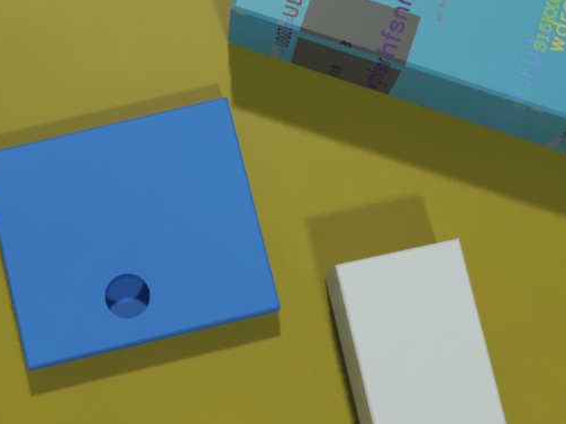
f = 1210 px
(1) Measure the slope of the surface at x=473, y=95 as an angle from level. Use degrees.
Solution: 90 deg
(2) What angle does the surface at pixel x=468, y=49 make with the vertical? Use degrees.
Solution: 90 deg
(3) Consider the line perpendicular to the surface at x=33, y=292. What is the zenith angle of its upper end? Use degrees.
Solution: 0 deg
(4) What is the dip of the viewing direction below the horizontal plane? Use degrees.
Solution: 78 deg
